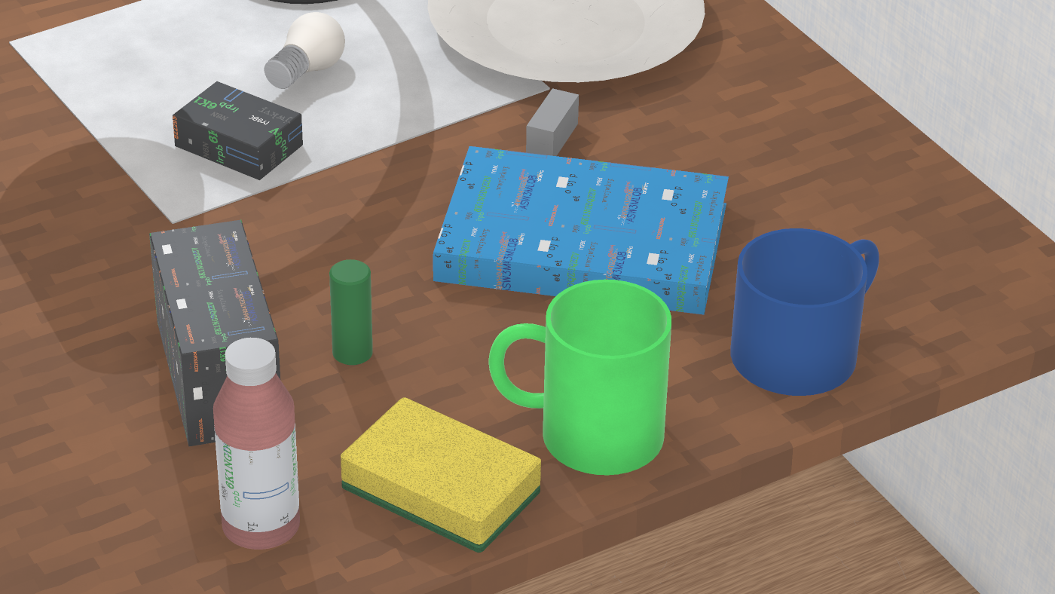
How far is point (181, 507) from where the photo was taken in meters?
1.675

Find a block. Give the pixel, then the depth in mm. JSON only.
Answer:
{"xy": [552, 123], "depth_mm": 1969}

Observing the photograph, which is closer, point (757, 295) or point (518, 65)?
point (757, 295)

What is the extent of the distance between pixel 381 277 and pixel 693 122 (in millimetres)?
304

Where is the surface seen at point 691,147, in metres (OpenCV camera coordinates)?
(0.124, -0.113, 1.995)

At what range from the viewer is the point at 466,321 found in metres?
1.827

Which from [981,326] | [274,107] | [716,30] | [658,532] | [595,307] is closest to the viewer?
[595,307]

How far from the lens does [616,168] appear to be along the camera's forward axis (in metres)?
1.929

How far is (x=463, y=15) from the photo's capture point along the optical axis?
2112mm

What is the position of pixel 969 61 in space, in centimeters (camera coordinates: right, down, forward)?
(37.6, -20.0, 223.7)

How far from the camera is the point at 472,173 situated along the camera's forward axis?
1.921 meters

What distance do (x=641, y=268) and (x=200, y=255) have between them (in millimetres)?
309

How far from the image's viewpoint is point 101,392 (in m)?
1.762

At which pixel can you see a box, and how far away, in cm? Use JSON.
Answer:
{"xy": [206, 313], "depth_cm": 170.4}

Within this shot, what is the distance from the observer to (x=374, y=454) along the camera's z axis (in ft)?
5.492

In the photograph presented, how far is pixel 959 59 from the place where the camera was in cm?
224.9

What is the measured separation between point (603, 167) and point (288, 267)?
9.60 inches

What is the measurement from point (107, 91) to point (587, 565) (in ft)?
2.407

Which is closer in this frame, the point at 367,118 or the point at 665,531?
the point at 367,118
